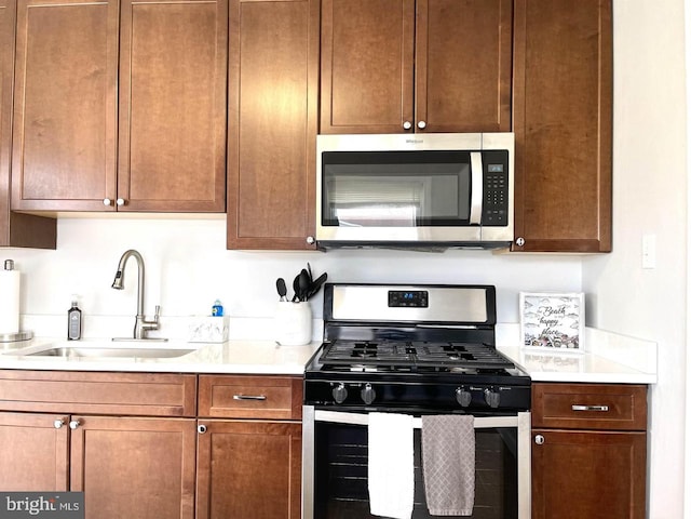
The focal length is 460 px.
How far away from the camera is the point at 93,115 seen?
78.6 inches

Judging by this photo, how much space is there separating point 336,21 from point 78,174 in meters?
1.29

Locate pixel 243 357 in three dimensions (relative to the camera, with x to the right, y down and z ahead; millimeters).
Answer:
(-395, 378, 1789)

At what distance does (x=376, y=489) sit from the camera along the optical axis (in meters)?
1.53

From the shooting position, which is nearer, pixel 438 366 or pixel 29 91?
pixel 438 366

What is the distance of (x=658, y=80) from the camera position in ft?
5.12

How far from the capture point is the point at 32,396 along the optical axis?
1.67 metres

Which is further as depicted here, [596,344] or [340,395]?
[596,344]

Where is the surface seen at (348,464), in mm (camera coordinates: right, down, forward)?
(9, 707, 1597)

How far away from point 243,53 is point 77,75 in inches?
28.9

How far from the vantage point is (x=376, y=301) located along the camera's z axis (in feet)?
7.06

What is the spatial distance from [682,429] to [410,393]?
821 millimetres

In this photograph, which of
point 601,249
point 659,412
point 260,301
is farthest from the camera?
point 260,301

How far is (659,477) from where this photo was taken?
4.90 ft

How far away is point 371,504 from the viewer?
154cm

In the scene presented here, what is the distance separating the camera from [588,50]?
1.87 metres

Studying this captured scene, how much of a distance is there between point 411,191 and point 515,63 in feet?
2.23

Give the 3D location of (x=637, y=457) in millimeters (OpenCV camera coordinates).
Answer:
(975, 662, 1543)

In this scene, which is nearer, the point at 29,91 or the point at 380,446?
the point at 380,446

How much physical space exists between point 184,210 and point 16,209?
2.47 feet

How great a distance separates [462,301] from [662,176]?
92 centimetres

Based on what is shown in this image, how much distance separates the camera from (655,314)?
1564 mm

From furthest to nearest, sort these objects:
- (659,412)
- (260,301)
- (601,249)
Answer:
(260,301) → (601,249) → (659,412)
